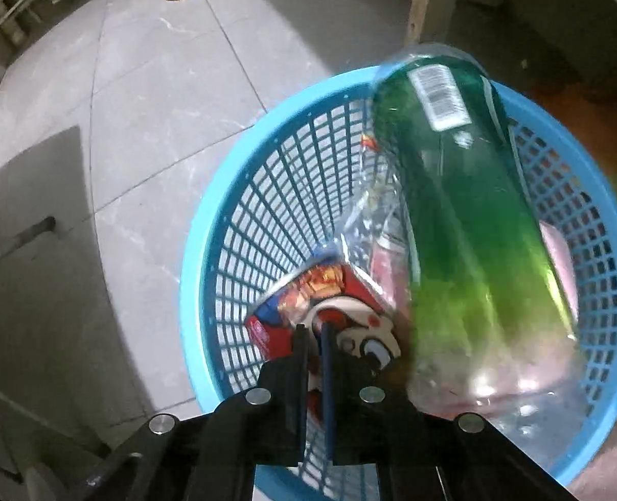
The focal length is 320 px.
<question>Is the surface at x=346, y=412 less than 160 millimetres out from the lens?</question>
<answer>Yes.</answer>
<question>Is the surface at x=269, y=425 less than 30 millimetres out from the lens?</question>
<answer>No.</answer>
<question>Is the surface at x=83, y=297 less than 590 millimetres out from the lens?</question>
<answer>Yes.</answer>
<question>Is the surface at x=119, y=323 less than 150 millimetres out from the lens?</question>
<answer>No.</answer>
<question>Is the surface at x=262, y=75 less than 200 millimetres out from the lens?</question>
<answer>No.</answer>
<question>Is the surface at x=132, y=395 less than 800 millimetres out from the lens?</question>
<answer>Yes.</answer>
